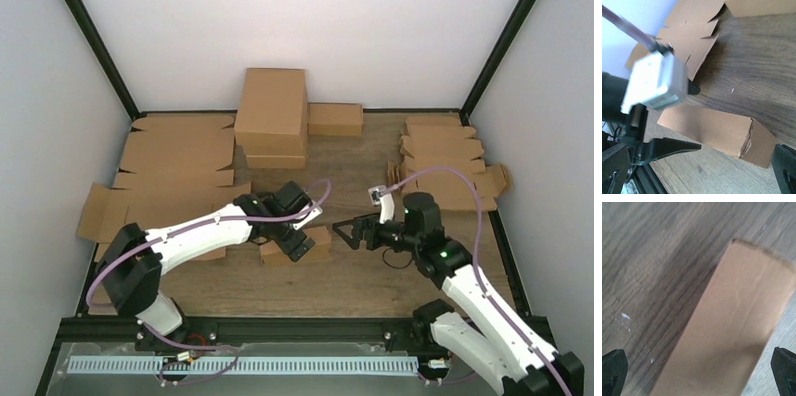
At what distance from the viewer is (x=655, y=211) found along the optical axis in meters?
0.196

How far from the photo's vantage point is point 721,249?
0.642 feet

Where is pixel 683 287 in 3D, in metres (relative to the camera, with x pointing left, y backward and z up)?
(0.020, -0.195, 0.014)

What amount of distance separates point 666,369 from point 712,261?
5.38 inches

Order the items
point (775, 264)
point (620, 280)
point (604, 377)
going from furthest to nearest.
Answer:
point (620, 280) > point (775, 264) > point (604, 377)

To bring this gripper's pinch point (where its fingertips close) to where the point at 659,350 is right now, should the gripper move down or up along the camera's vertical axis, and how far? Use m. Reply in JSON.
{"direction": "down", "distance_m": 0.028}

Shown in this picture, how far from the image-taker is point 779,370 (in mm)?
88

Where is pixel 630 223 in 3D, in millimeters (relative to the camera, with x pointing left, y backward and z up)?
(85, -195, 93)

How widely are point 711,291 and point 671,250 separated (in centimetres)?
11.4

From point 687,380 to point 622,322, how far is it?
5.08 inches

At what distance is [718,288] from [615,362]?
0.073 metres

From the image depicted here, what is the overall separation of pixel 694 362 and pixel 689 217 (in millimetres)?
171

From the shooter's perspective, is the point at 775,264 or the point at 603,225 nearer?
the point at 775,264

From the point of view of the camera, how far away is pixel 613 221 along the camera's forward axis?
7.67 inches

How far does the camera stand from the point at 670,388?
101 millimetres

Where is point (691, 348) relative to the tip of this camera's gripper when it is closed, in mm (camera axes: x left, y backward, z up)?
(5, -7, 3)

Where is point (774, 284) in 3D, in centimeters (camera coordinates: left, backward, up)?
(-4.9, -10.2, 0.9)

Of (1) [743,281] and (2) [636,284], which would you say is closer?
(1) [743,281]

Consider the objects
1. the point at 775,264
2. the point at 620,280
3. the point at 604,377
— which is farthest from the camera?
the point at 620,280

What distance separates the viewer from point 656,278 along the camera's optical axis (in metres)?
0.195

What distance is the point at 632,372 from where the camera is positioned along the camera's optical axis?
0.633 ft

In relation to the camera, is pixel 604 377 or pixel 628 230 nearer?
pixel 604 377

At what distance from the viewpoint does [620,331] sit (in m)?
0.193

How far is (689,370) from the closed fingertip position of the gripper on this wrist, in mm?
14

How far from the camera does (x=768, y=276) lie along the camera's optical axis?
0.335ft

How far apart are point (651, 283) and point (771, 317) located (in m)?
0.144

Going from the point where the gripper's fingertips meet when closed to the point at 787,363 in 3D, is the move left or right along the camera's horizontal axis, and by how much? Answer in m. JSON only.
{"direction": "right", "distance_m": 0.045}
